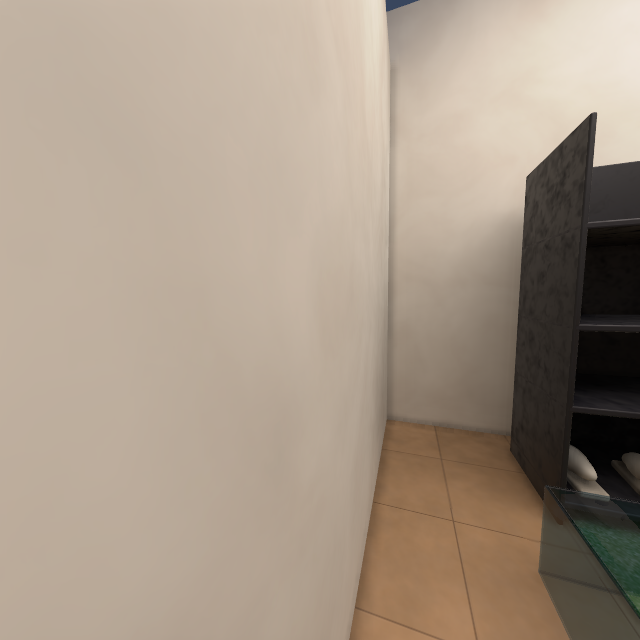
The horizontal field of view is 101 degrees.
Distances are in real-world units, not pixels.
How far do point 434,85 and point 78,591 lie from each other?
5.899 ft

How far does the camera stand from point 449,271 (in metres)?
1.304

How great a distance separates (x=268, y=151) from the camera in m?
0.199

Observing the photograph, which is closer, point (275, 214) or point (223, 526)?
point (223, 526)

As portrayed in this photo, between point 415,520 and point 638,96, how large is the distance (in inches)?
71.35

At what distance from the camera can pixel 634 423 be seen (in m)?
1.013

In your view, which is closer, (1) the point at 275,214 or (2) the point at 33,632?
(2) the point at 33,632

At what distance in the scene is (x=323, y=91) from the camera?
0.321 meters

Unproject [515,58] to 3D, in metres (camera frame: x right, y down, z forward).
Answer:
(0.860, -1.150, 1.140)

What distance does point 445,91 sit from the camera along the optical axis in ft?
4.054

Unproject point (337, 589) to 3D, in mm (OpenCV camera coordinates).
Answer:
(29, 451, 434)

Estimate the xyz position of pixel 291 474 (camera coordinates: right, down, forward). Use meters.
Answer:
(-0.027, 0.149, 0.250)

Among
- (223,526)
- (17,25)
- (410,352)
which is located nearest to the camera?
(17,25)

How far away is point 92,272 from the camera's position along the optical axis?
90 millimetres

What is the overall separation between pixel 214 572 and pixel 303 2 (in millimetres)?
477

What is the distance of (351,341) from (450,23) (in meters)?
1.670

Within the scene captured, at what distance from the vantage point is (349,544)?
0.524 meters

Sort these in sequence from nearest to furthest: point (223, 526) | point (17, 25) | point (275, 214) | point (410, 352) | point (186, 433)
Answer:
point (17, 25)
point (186, 433)
point (223, 526)
point (275, 214)
point (410, 352)

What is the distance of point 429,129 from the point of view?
4.174 ft

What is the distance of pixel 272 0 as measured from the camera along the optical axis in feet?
0.660

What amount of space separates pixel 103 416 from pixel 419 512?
1042 millimetres

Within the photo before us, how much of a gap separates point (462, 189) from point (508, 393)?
3.344 ft
